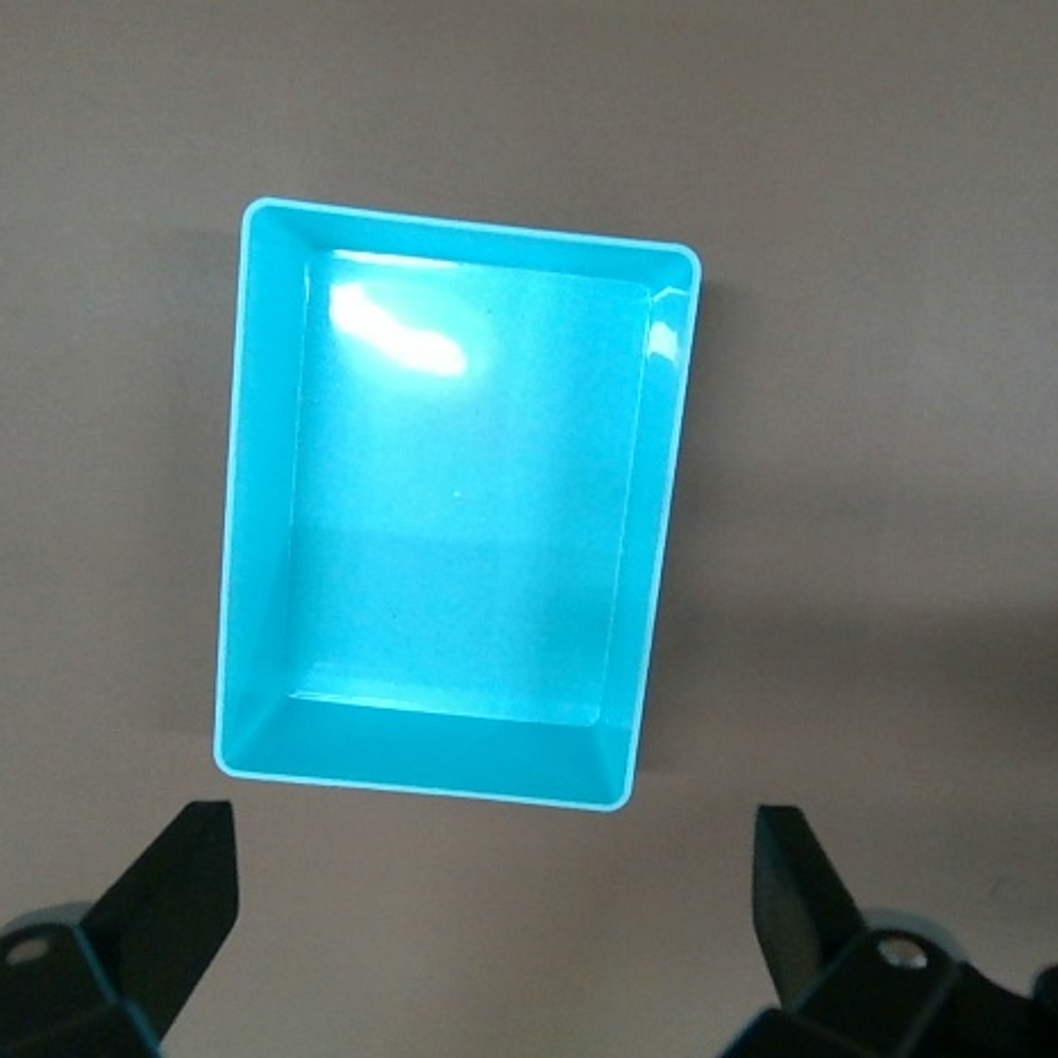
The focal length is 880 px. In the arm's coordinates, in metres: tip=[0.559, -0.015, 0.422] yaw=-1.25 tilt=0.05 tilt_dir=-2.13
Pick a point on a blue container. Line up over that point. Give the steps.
Blue container: pixel (459, 389)
Spot straight below the gripper: (515, 537)
Error right in the image ≈ -0.034 m
Error up in the image ≈ 0.099 m
Image right, in the arm's axes = (cos(yaw), sin(yaw)) = (cos(-1.25), sin(-1.25)) = (0.315, -0.949)
Image up, in the arm's axes = (-sin(yaw), cos(yaw)) = (0.949, 0.315)
Move = error right × image right + error up × image up = -0.034 × (0.315, -0.949) + 0.099 × (0.949, 0.315) = (0.083, 0.063) m
New position = tip + move = (0.559, -0.015) + (0.083, 0.063) = (0.642, 0.048) m
Distance to move = √(0.083² + 0.063²) = 0.104 m
Already lined up (within 0.02 m)? 0.104 ≥ 0.02, so no
